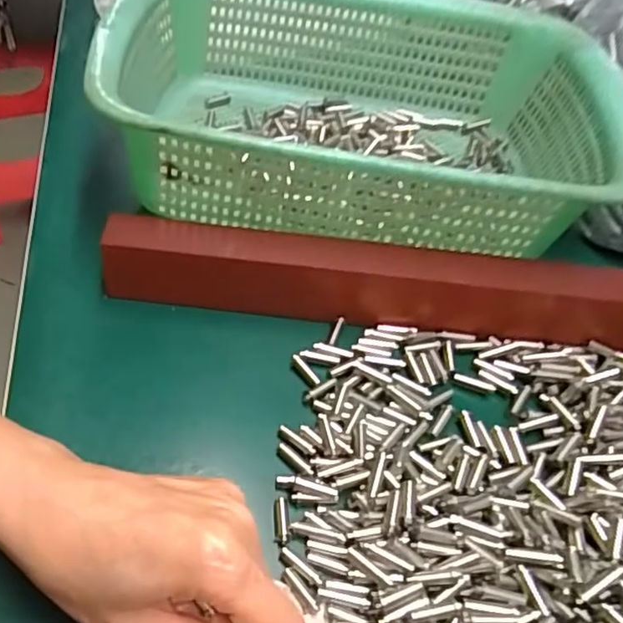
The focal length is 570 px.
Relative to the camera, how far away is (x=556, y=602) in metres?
0.232

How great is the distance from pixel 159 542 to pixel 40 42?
1.224 m

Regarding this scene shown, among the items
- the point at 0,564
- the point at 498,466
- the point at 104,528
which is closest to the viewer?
the point at 104,528

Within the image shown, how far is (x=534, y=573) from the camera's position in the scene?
24.0cm

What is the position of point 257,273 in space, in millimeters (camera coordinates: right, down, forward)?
(-31, -17, 312)

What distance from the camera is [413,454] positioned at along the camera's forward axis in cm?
27.8

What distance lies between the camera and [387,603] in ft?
0.707

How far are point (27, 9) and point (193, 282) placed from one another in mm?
1029

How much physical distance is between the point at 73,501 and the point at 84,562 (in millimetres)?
22

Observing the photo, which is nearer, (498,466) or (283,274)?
(498,466)

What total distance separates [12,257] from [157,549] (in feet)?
4.979

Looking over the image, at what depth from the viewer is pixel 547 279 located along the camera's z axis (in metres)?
0.337

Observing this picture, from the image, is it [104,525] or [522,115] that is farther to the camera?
[522,115]

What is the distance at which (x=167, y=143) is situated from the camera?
0.311 meters

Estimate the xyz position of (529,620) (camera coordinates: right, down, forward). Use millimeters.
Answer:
(85, 123, 226)

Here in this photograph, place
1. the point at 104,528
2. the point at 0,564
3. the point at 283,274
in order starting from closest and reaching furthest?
the point at 104,528
the point at 0,564
the point at 283,274

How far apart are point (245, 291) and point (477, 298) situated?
0.122 meters

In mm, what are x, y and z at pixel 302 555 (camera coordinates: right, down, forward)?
(-4, 105, 233)

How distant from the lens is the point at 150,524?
168mm

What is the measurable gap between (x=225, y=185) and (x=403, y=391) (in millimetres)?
144

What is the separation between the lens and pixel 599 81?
41.7 centimetres

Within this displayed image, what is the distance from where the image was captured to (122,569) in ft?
0.526

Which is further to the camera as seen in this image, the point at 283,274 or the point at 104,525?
the point at 283,274
